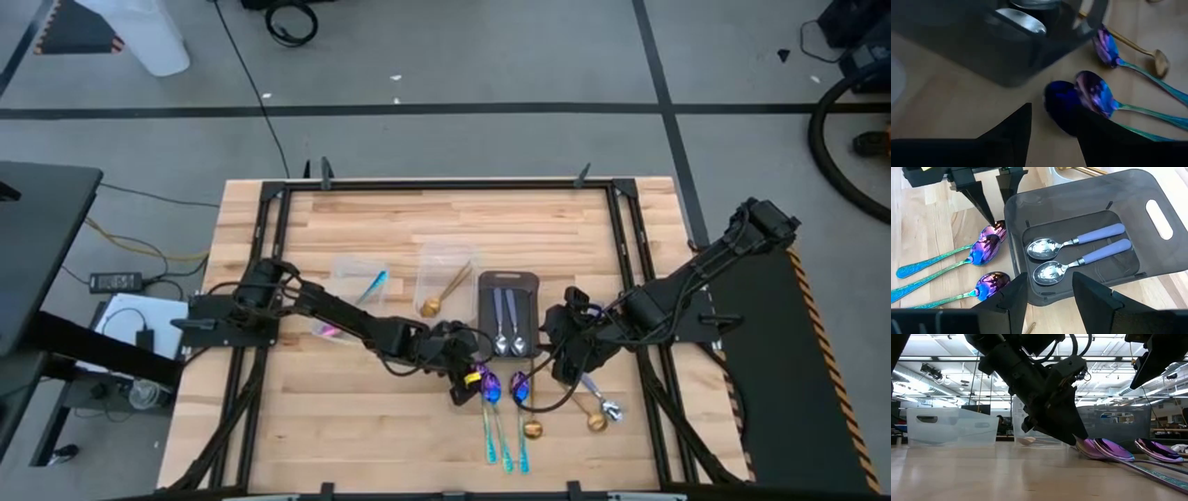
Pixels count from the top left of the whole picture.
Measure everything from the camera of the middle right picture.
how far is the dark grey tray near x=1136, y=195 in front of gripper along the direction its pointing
5.1 in
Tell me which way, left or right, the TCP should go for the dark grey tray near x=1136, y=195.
Right
